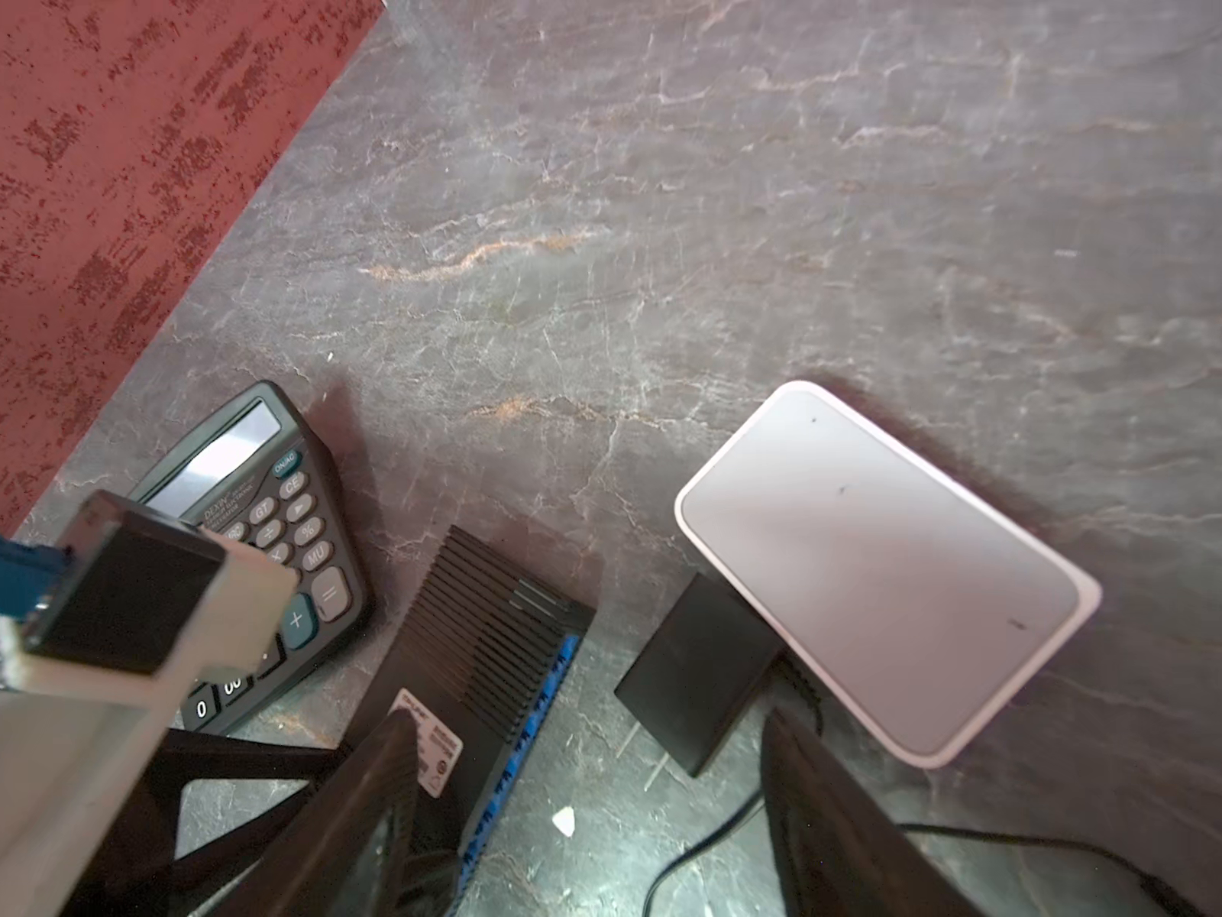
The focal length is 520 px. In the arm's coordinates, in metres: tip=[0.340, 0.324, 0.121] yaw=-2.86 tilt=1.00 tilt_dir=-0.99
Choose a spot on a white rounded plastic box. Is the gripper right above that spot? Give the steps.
White rounded plastic box: pixel (889, 571)
Going straight down, the gripper lands at: (685, 730)
Offset right in the image ≈ 0.067 m
Offset up in the image ≈ 0.041 m
Image right, in the arm's axes = (cos(yaw), sin(yaw)) = (cos(-2.86), sin(-2.86)) = (-0.961, -0.278)
Image up, in the arm's axes = (-sin(yaw), cos(yaw)) = (0.278, -0.961)
Move = offset right × image right + offset up × image up = 0.067 × (-0.961, -0.278) + 0.041 × (0.278, -0.961) = (-0.053, -0.058) m
Goal = tip + move = (0.340, 0.324) + (-0.053, -0.058) = (0.287, 0.266) m
Length of the move = √((-0.053)² + (-0.058)²) = 0.079 m
Lined up (within 0.02 m)? 0.079 ≥ 0.02, so no
